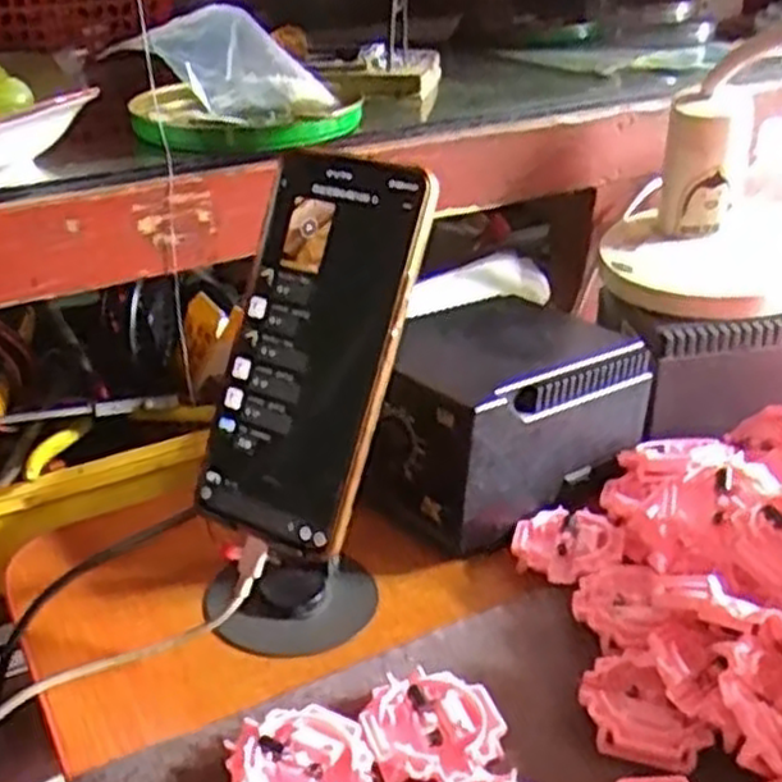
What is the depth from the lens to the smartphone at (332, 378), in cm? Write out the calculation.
Opposite edges: (374, 159), (270, 542)
Actual size parallel to the image plane ≈ 16.9 cm
Apparent size = √((374 - 270)² + (542 - 159)²) = 397 px
Focal length ≈ 920 px
Depth = focal length × actual size / apparent size = 920 × 16.9 / 397 = 39.2 cm
